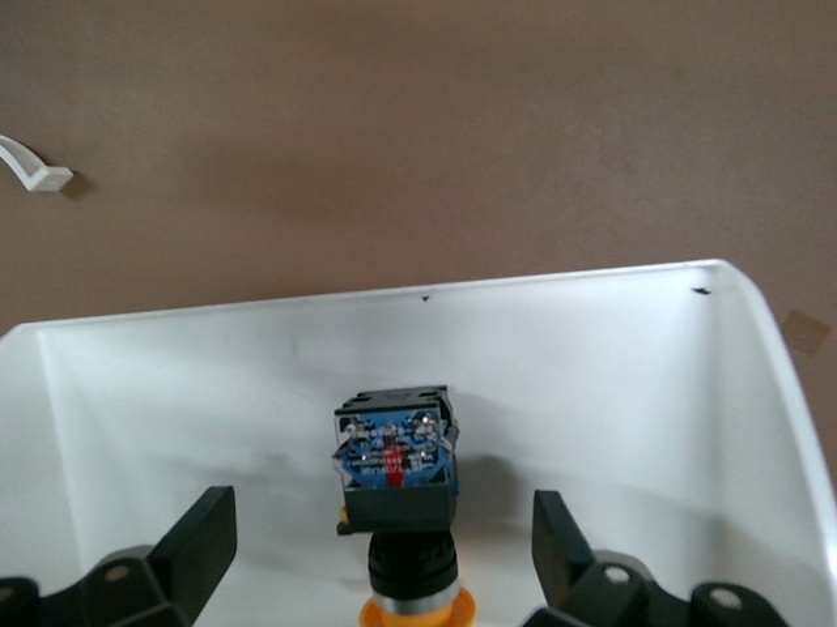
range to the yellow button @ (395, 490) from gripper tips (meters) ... 0.016
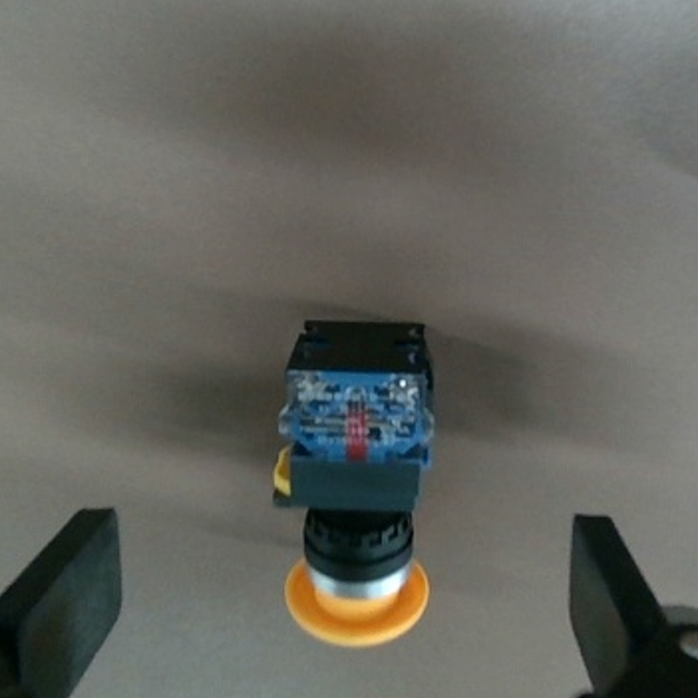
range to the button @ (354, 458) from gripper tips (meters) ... 0.024
